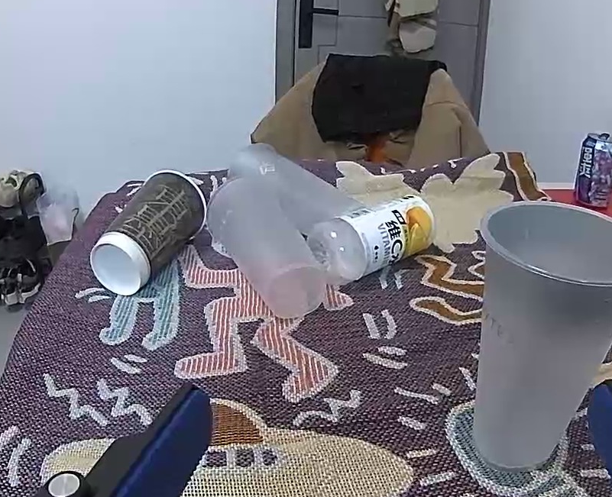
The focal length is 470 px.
closest between the surface at (493, 436) and the surface at (160, 65) = the surface at (493, 436)
distance camera to the surface at (531, 473) = 24.0 cm
farther from viewpoint the surface at (71, 379) vs the surface at (179, 107) = the surface at (179, 107)
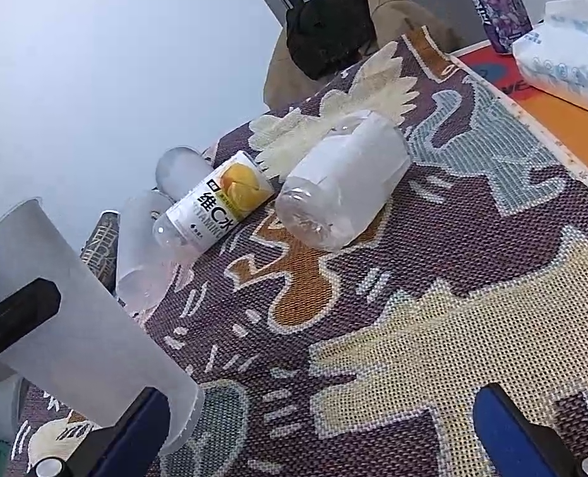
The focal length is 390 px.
closest between the surface at (203, 288) and the surface at (549, 176) = the surface at (549, 176)
distance camera to the surface at (310, 117) = 54.8 cm
farther from viewpoint the surface at (559, 52) vs the surface at (120, 138) = the surface at (120, 138)
